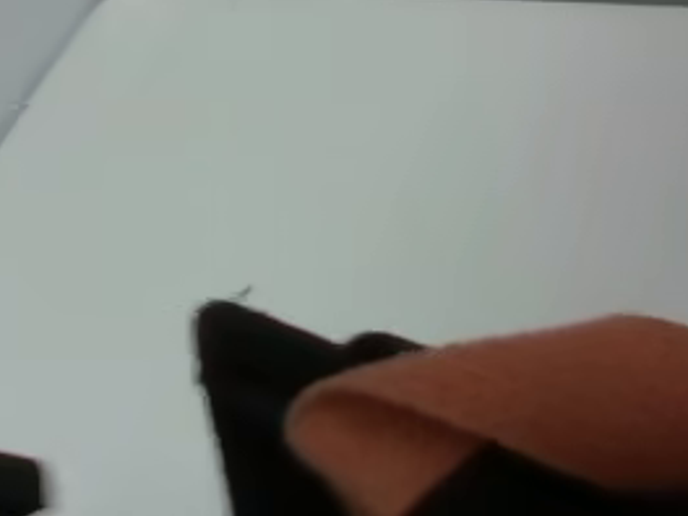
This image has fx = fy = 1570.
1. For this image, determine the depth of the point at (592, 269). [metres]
0.494 m
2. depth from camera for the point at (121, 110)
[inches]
28.3 in
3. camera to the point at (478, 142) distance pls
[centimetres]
56.1 cm
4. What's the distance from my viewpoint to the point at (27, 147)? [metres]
0.751 m
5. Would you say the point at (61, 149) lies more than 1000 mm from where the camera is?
no
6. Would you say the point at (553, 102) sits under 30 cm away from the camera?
no
